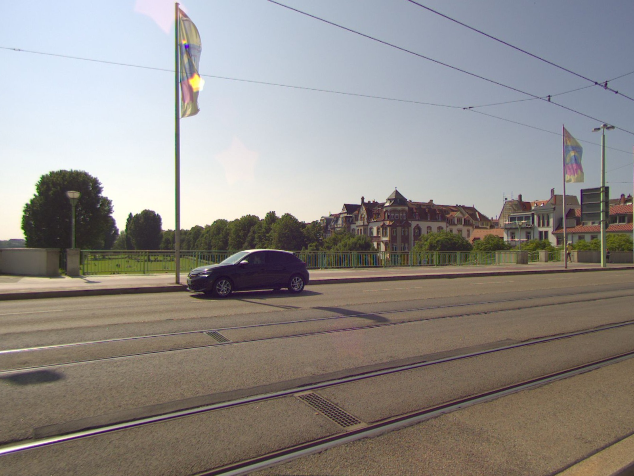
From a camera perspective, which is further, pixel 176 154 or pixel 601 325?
pixel 176 154

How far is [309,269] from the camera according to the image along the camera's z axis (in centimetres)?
1346

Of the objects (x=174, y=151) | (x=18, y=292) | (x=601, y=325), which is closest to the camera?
(x=601, y=325)

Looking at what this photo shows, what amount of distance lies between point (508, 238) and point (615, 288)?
70963mm

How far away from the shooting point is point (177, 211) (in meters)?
14.3

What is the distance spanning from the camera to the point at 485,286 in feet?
45.9

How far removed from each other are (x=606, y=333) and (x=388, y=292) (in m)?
6.08

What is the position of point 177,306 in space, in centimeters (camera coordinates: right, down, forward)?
(-327, 153, 903)

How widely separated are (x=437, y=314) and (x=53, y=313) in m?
7.93

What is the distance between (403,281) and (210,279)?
7.76 m

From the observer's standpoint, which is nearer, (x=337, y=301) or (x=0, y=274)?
(x=337, y=301)

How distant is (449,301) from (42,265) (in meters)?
15.9

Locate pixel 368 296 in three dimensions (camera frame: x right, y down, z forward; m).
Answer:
(1.45, 1.60, 11.17)

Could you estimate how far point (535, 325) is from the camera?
6894 mm

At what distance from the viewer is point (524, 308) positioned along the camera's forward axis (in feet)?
28.3

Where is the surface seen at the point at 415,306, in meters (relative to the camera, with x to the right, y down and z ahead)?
(2.20, 1.47, 8.84)

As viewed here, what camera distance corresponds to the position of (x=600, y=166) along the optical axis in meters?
31.6

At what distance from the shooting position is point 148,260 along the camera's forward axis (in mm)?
18083

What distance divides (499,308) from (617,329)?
2269 millimetres

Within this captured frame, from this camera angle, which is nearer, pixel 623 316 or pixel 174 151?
pixel 623 316

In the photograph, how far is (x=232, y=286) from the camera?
11.9 meters

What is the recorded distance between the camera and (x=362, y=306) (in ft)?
28.2

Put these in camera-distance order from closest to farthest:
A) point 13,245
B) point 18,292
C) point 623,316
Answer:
point 623,316 < point 18,292 < point 13,245
